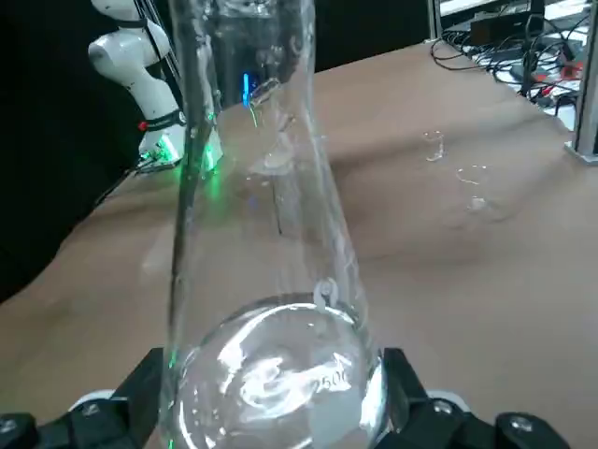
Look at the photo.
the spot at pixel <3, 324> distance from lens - 69.8 centimeters
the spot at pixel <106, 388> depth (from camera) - 49.5 centimeters
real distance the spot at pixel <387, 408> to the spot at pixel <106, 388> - 49.9 centimeters
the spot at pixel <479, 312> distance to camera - 42.6 centimeters
